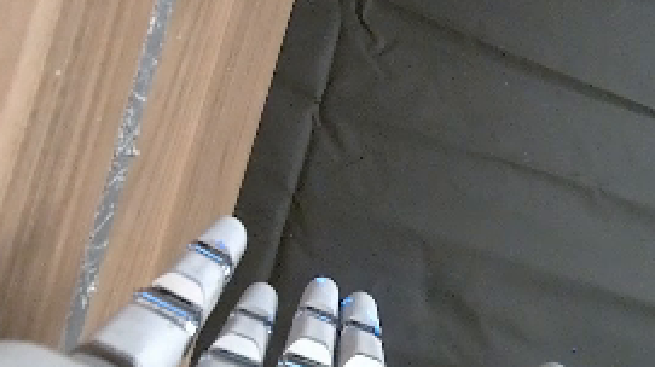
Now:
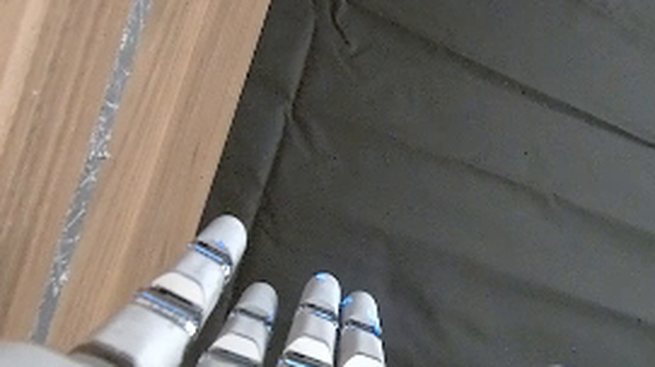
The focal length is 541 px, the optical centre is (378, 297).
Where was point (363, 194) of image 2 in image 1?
[397, 196]
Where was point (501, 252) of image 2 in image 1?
[545, 251]
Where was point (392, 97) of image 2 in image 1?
[424, 94]
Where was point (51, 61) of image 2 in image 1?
[75, 38]
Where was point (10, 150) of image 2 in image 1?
[32, 138]
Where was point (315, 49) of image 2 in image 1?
[342, 48]
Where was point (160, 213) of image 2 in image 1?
[190, 218]
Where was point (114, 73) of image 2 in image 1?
[142, 60]
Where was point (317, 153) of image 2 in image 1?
[348, 155]
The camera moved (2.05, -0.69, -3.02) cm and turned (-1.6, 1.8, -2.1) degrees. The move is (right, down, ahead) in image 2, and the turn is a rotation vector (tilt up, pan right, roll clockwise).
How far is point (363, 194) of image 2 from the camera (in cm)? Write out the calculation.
In image 1: (397, 196)
Lens distortion: small, but non-square pixels can throw off triangulation
Depth by eye ~ 54.3 cm
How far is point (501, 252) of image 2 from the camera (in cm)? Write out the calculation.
In image 1: (545, 251)
Lens distortion: small
With the camera's turn undone = (545, 251) rotated by (1.6, -1.8, 2.1) degrees = (529, 242)
Parallax in x = 529 - 501 = 28 px
Pixels from centre = 529 - 378 = 151 px
Depth = (focal length * move right - pixels from centre * move ahead) / parallax = (541 * 2.05 - 151 * (-3.02)) / 28 = (1109.05 - (-456.02)) / 28 = 1565.07 / 28 = 55.9 cm
